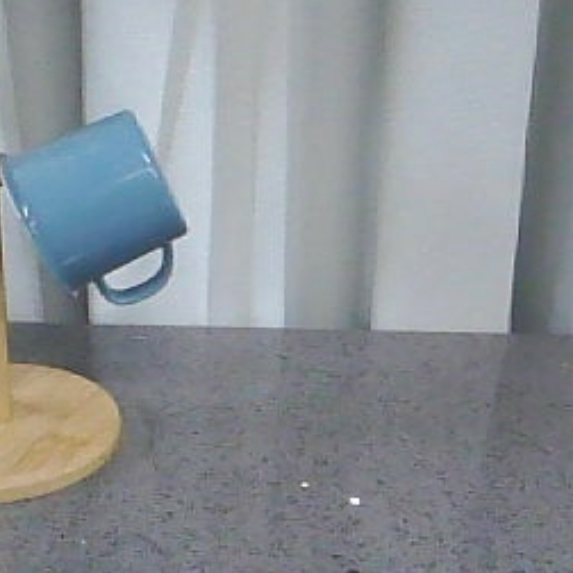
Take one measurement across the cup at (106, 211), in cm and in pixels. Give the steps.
Physical span ≈ 6.5 cm
Opposite edges: (35, 244), (166, 184)
Span in the image = √((166 − 35)² + (244 − 184)²) = 144 px
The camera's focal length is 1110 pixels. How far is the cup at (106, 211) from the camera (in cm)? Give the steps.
Depth = focal length × physical span / span in the image = 1110 × 6.5 / 144 = 50.1 cm
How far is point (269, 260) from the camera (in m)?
0.73
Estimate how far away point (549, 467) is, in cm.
60.3
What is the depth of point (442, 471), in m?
0.59
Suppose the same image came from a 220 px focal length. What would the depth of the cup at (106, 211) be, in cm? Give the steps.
Depth = focal length × physical span / span in the image = 220 × 6.5 / 144 = 9.9 cm
